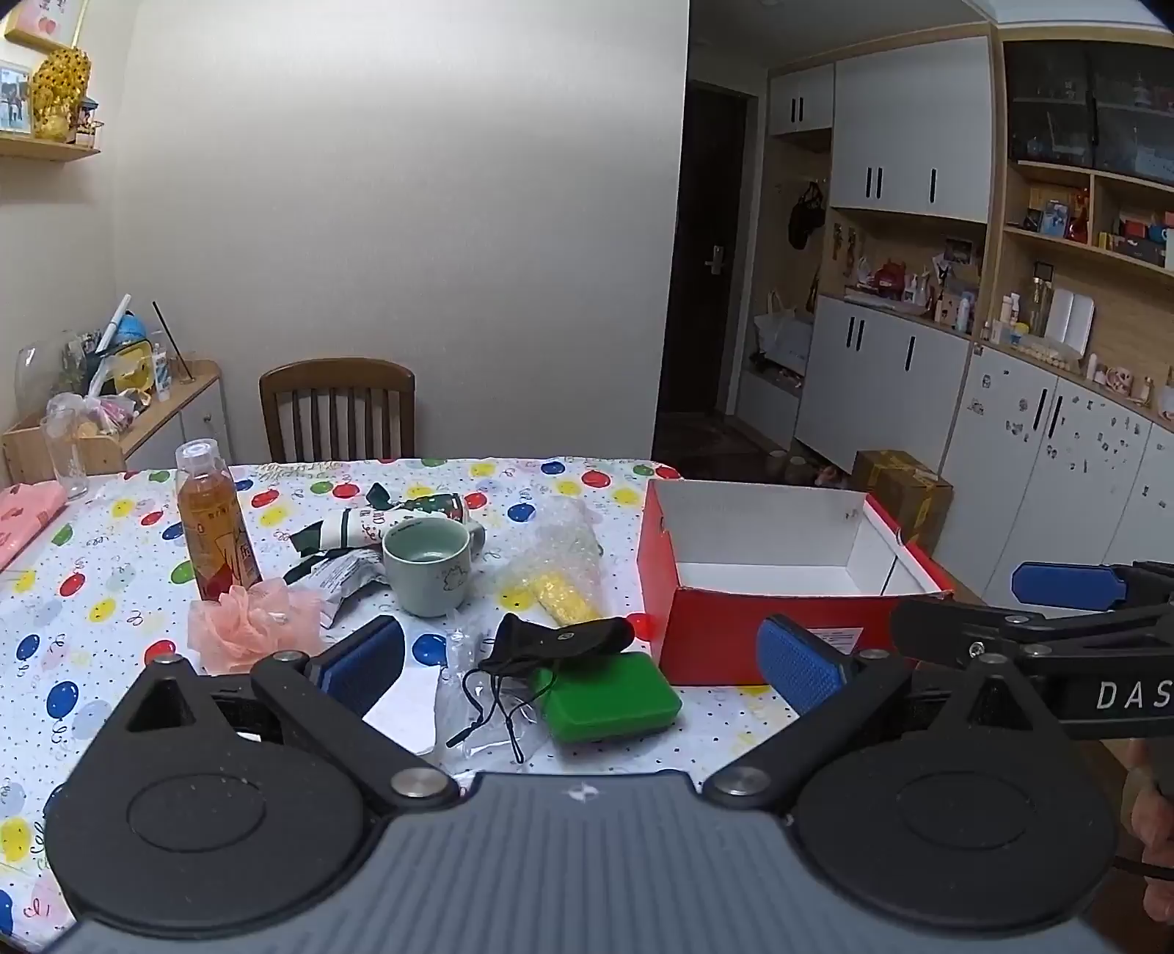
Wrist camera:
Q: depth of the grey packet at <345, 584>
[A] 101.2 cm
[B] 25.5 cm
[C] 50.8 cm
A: C
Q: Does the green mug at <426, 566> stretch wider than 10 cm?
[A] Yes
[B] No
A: B
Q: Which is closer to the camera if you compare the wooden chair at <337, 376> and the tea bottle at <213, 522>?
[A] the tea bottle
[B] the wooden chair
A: A
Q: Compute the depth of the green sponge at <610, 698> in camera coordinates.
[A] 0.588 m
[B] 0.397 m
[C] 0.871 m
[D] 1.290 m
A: B
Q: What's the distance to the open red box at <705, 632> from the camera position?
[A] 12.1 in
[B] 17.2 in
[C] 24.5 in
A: B
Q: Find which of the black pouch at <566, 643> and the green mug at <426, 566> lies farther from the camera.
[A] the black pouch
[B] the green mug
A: B
